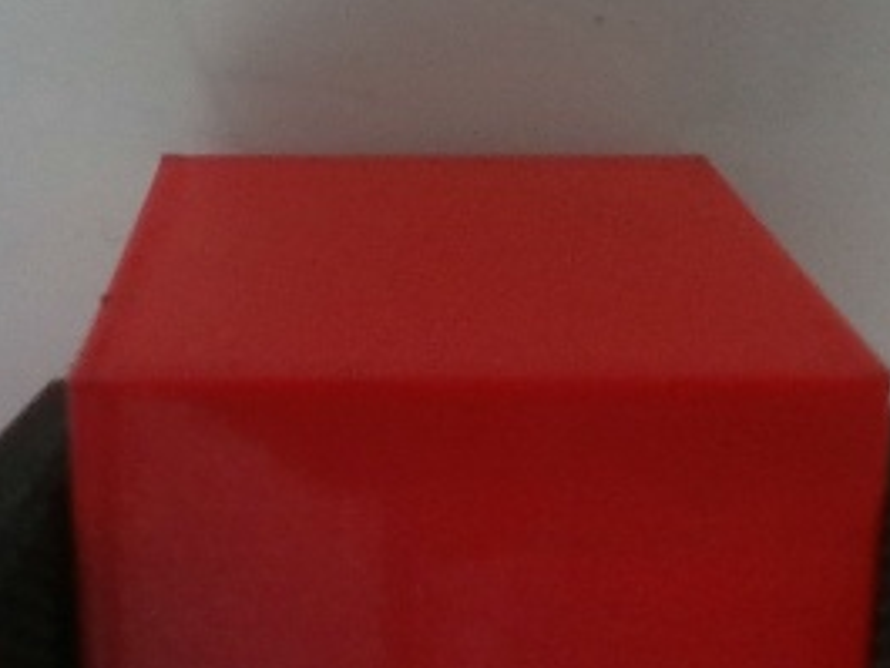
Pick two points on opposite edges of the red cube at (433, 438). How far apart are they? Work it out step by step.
Actual span: about 5.2 cm
Edges: (72, 438), (888, 438)
Span in pixels = 888 - 72 = 816 px
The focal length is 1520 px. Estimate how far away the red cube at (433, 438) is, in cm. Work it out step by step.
Depth = focal length * actual span / span in pixels = 1520 * 5.2 / 816 = 9.7 cm
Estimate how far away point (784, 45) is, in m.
0.144
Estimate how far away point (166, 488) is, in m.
0.095
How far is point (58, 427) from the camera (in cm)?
10.8
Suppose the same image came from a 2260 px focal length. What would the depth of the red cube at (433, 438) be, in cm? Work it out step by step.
Depth = focal length * actual span / span in pixels = 2260 * 5.2 / 816 = 14.4 cm
